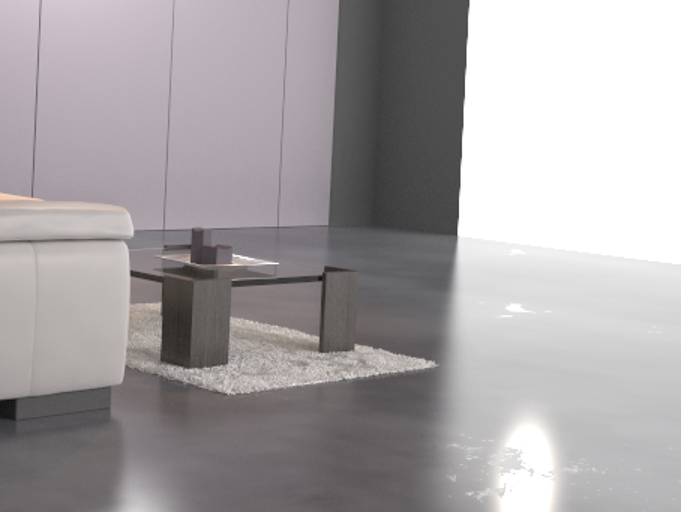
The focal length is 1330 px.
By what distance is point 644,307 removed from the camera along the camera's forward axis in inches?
241

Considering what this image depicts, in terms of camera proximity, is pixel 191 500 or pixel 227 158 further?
pixel 227 158

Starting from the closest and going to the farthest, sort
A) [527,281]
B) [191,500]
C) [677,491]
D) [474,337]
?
[191,500] < [677,491] < [474,337] < [527,281]

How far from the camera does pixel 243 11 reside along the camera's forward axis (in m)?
9.04

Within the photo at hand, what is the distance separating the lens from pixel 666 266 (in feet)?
26.4

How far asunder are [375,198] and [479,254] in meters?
2.04

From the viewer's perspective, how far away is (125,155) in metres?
8.50

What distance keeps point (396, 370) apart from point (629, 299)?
2455 millimetres

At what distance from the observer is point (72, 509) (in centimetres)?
265

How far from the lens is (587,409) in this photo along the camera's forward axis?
3.84m

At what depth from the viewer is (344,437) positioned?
11.0ft

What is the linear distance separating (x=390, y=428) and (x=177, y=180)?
5.56 m

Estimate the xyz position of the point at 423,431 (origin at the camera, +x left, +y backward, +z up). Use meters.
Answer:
(-0.21, -3.46, -0.45)

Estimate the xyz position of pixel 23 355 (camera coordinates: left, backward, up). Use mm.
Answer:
(784, -3300, -243)

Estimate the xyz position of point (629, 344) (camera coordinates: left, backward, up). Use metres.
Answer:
(-1.08, -5.03, -0.33)

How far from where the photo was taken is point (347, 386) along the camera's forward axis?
13.1ft

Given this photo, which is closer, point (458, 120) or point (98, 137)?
point (98, 137)

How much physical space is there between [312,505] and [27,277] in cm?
99

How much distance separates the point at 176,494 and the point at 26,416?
738 millimetres

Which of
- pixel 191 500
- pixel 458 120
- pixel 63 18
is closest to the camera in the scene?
pixel 191 500

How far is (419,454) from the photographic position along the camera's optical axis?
3229 mm

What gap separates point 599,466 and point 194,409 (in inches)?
42.3

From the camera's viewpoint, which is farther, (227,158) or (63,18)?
(227,158)
